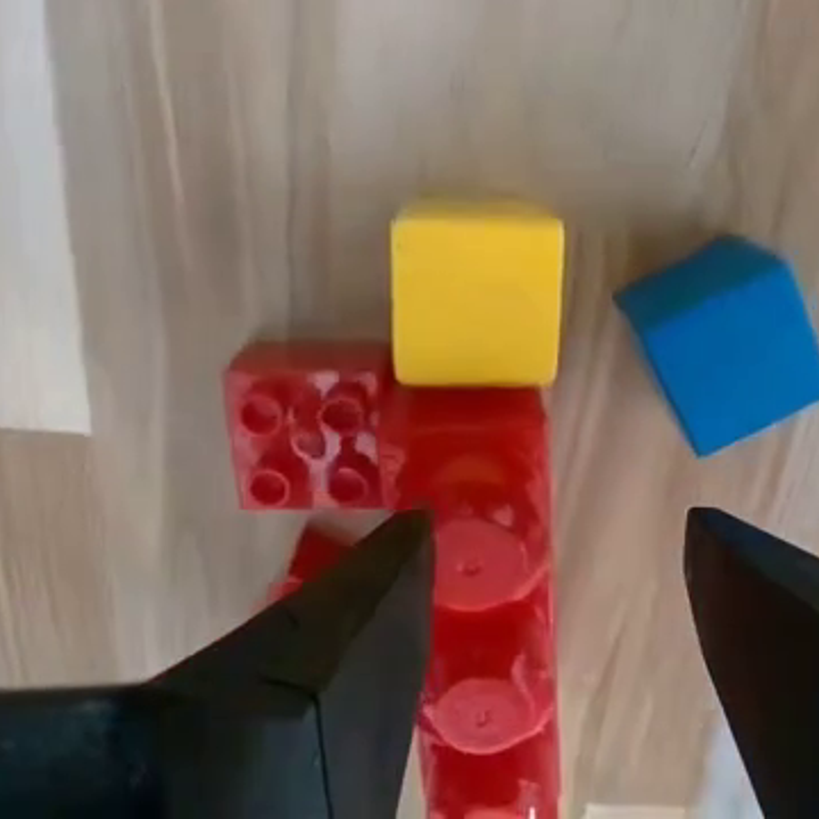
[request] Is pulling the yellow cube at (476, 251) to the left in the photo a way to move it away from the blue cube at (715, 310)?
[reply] yes
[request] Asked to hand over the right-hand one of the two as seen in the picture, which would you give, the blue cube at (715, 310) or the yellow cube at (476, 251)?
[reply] the blue cube
